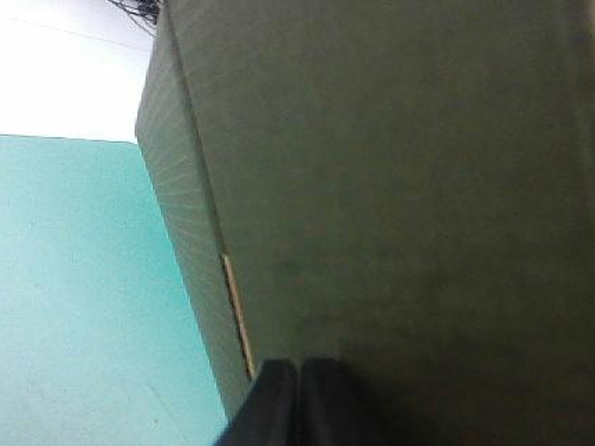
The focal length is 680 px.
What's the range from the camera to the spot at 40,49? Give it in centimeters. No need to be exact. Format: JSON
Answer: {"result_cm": 301}
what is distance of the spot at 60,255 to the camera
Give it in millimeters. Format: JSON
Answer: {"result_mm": 713}
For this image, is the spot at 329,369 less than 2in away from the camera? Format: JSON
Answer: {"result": false}
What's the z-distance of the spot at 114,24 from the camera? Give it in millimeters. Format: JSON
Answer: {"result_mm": 3854}
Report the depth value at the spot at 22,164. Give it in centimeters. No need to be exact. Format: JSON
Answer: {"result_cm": 79}
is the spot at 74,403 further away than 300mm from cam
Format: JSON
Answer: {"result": true}
